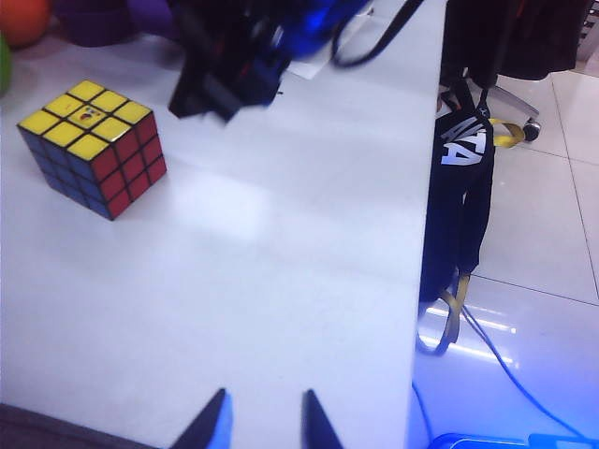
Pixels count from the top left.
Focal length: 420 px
Sliding the black strap located at 342,63 straight sideways in the image until it meets the orange fruit located at 23,18, which direction would it travel: left or right? Answer: left
If someone meant to list the orange fruit located at 23,18 and the black strap located at 342,63 from left to right but mistakenly went right to left, which would they name first, the black strap located at 342,63 or the orange fruit located at 23,18? Answer: the black strap
